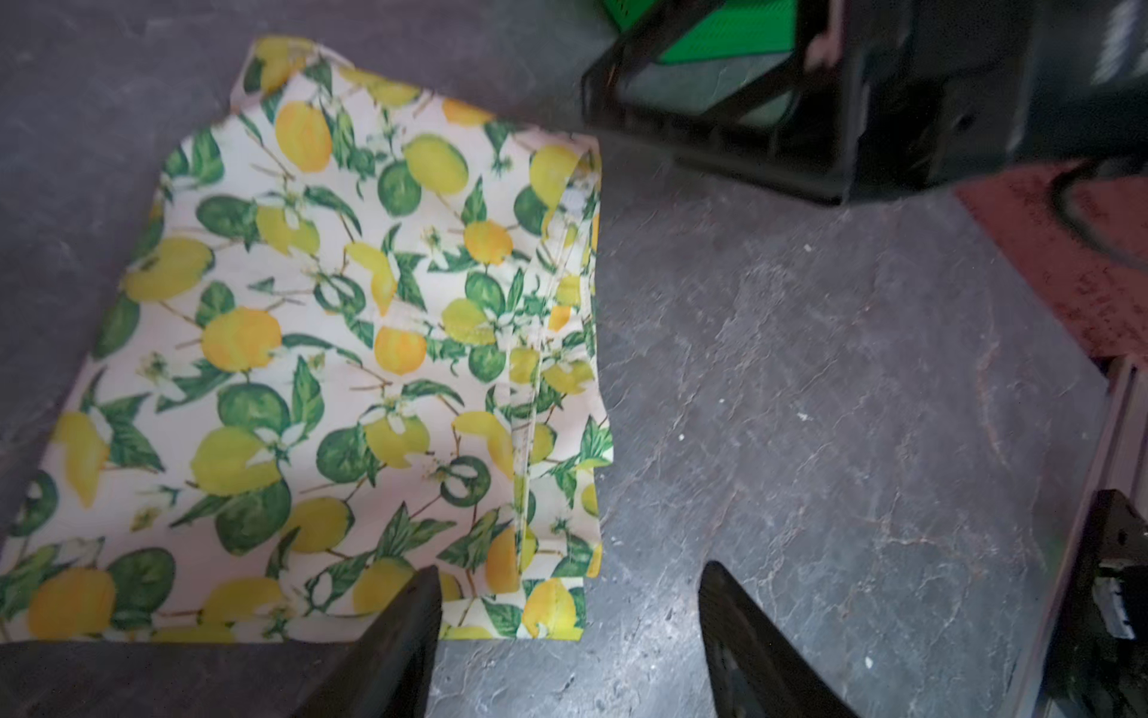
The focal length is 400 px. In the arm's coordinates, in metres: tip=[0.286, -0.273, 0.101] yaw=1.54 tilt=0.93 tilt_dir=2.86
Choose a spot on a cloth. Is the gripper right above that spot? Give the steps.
Cloth: pixel (332, 417)
Going straight down, the gripper lands at: (512, 575)
Gap right in the picture ≈ -0.072 m
Gap up in the picture ≈ 0.052 m
Picture right, in the arm's axes = (cos(yaw), sin(yaw)) = (cos(1.54), sin(1.54)) = (0.031, 1.000)
Picture up, in the arm's axes = (-sin(yaw), cos(yaw)) = (-1.000, 0.031)
Move = gap right × picture right + gap up × picture up = -0.072 × (0.031, 1.000) + 0.052 × (-1.000, 0.031) = (-0.054, -0.070) m
Target = tip + move = (0.286, -0.273) + (-0.054, -0.070) = (0.232, -0.343) m
Length of the move = √((-0.054)² + (-0.070)²) = 0.088 m
Lined up (within 0.02 m)? 0.088 ≥ 0.02, so no
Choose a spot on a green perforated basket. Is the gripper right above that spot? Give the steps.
Green perforated basket: pixel (751, 26)
Going straight down, the gripper lands at: (512, 575)
Gap right in the picture ≈ 0.175 m
Gap up in the picture ≈ 0.377 m
Picture right, in the arm's axes = (cos(yaw), sin(yaw)) = (cos(1.54), sin(1.54)) = (0.031, 1.000)
Picture up, in the arm's axes = (-sin(yaw), cos(yaw)) = (-1.000, 0.031)
Move = gap right × picture right + gap up × picture up = 0.175 × (0.031, 1.000) + 0.377 × (-1.000, 0.031) = (-0.372, 0.187) m
Target = tip + move = (0.286, -0.273) + (-0.372, 0.187) = (-0.086, -0.086) m
Length of the move = √((-0.372)² + 0.187²) = 0.416 m
Lined up (within 0.02 m)? 0.416 ≥ 0.02, so no
